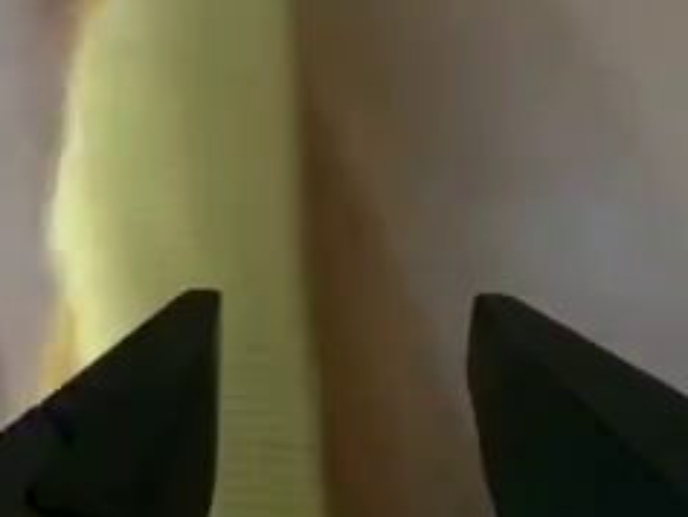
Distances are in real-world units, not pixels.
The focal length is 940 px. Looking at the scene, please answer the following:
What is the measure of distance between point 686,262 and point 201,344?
0.083m

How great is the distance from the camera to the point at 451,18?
16.6 cm

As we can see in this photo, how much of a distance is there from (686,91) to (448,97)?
38mm

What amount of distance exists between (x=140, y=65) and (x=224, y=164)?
20 millimetres

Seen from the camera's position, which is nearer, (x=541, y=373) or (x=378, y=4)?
(x=541, y=373)

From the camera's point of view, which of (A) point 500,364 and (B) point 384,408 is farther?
(B) point 384,408

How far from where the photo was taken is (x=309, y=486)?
138 mm

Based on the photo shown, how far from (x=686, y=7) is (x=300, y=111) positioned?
0.068 m

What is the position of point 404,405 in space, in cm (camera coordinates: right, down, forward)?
(0.9, 2.3, 15.3)

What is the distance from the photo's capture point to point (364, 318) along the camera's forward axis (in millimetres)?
159

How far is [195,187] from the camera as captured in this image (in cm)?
13.9

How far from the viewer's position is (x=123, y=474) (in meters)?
0.064

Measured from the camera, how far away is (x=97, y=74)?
0.465 ft

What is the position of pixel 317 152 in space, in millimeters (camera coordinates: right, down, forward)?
(-5, -19, 170)

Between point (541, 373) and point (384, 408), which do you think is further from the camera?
point (384, 408)

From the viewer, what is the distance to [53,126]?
7.68 inches

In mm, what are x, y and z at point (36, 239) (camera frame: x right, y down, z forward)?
(-63, -4, 189)

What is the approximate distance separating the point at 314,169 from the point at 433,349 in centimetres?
3.9

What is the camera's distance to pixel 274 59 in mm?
150

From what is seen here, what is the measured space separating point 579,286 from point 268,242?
1.89 inches

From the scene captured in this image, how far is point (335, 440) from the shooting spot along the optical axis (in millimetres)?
156
